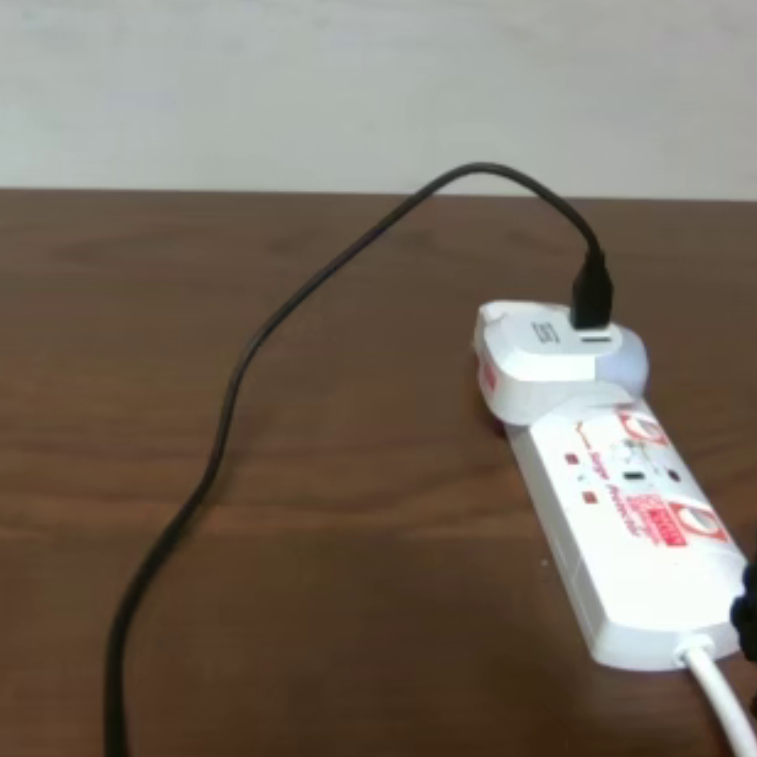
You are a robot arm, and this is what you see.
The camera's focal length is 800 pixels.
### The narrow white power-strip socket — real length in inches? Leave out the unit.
5.8

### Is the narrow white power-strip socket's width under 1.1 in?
no

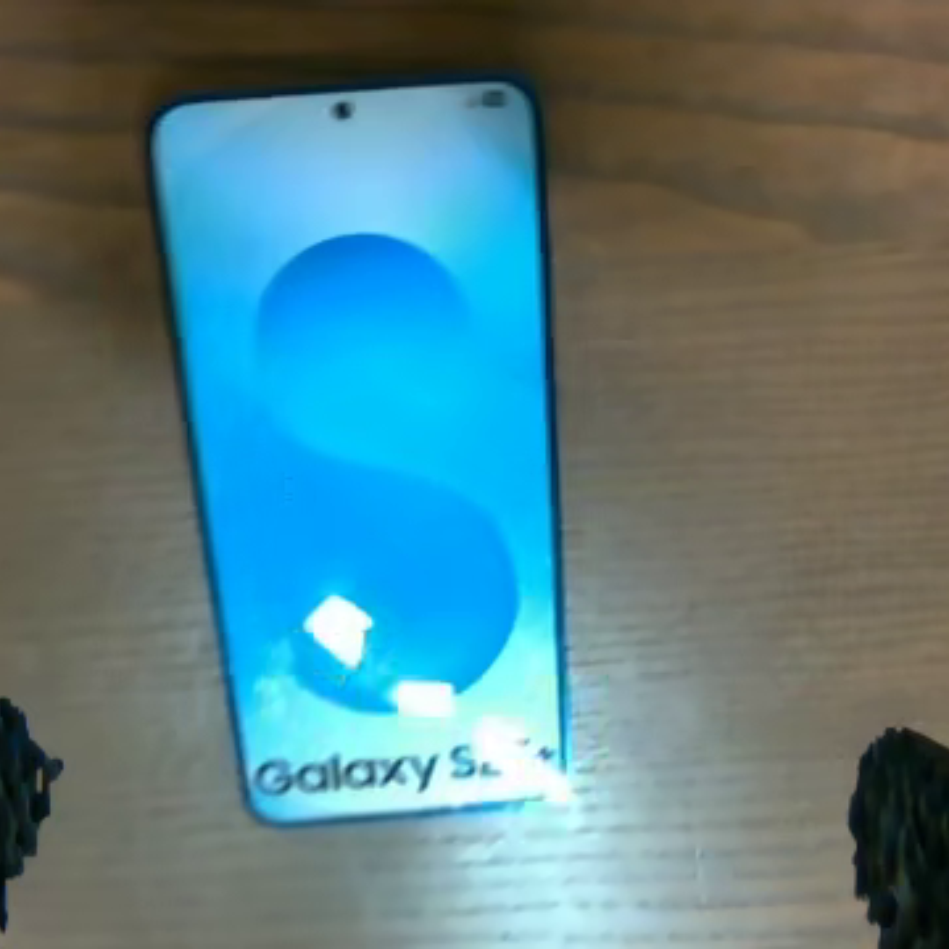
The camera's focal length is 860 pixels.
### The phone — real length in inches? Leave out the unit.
6.0

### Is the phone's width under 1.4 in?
no

